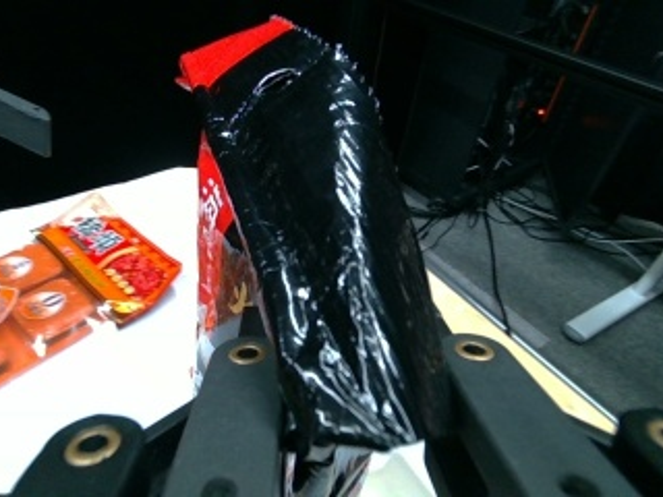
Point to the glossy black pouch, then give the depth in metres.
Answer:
(311, 239), 0.071 metres

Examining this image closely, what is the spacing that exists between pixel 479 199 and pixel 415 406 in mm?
1876

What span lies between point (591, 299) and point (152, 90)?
5.002 feet

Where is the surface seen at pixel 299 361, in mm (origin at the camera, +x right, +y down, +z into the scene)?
(-5, 16, 62)

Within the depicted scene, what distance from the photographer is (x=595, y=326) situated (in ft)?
4.642

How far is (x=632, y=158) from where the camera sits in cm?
179.0

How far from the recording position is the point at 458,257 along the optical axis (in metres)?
1.637

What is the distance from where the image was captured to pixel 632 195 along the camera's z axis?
1.878m

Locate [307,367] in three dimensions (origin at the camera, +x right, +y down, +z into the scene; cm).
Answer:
(-0.3, 1.6, 6.2)

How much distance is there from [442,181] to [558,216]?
492mm

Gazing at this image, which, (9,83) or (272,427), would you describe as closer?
(272,427)

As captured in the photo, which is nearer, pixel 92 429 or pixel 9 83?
pixel 92 429

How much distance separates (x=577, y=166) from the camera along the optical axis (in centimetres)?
167.5

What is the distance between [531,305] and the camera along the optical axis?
58.79 inches

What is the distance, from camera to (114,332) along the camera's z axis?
15.97 inches

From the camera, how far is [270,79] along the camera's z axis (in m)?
0.094

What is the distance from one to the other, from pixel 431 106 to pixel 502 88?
0.269m

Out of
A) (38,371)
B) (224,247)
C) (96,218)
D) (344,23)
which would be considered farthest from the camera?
(344,23)
